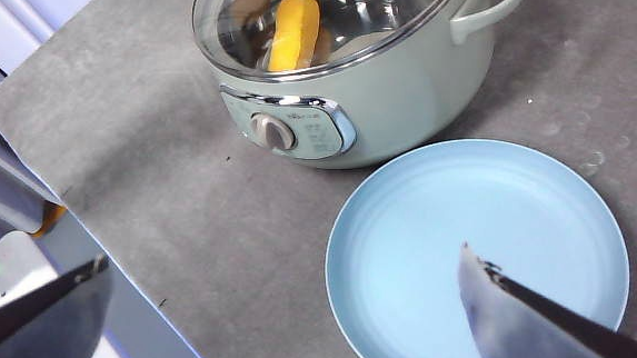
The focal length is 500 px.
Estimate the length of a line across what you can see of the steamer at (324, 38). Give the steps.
Physical size: about 24.7 cm
Edge pixels: (195, 38), (494, 38)
Size in pixels = 494 - 195 = 299 px
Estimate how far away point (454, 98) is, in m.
0.401
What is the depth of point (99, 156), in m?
0.599
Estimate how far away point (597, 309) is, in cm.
32.1
